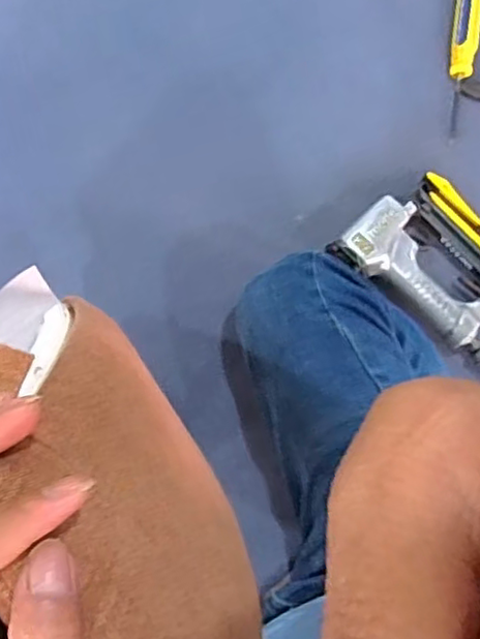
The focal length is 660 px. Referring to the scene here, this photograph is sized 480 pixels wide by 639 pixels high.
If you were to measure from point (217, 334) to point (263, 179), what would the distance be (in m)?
0.190

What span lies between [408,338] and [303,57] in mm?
382

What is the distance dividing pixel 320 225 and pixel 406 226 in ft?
0.299

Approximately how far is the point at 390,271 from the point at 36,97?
450 mm

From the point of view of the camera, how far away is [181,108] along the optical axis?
0.775 m

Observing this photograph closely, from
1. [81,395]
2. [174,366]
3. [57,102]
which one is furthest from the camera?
[57,102]

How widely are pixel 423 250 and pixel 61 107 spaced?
445mm

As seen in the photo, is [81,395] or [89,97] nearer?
[81,395]

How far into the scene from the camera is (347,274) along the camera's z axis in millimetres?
635

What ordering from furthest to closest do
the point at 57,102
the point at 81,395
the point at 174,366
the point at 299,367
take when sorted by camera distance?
the point at 57,102 → the point at 174,366 → the point at 299,367 → the point at 81,395

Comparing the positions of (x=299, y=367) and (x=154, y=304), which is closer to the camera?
(x=299, y=367)

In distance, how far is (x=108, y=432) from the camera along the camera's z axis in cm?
31.1

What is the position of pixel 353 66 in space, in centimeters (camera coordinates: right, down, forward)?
(13.1, -30.1, 80.0)

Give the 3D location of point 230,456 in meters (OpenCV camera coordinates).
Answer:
(-0.013, 0.141, 0.687)

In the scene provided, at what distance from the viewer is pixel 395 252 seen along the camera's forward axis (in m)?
0.717

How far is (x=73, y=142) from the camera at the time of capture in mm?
750

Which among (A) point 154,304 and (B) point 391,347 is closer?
(B) point 391,347

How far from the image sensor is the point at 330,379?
585 millimetres

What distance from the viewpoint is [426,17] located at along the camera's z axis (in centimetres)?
81.8

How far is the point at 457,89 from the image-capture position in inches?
31.57

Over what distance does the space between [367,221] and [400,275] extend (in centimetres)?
6.7

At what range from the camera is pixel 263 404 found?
0.636 metres

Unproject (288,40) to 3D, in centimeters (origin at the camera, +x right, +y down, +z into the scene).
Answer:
(5.5, -33.7, 80.6)
